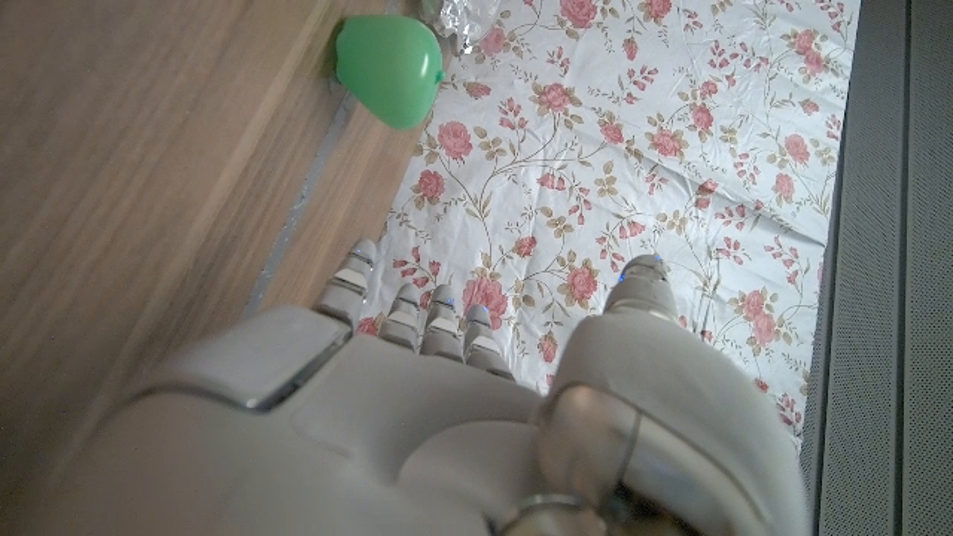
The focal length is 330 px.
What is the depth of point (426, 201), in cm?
57.1
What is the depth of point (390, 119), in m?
0.253
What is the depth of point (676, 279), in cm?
63.0
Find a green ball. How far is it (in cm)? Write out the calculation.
Position in the image: (389, 66)
Endpoints: (335, 72), (442, 72)
Size in the image = 442 - 335 = 107 px
Real size: about 7.7 cm
Depth = focal length * real size / size in the image = 330 * 7.7 / 107 = 23.7 cm
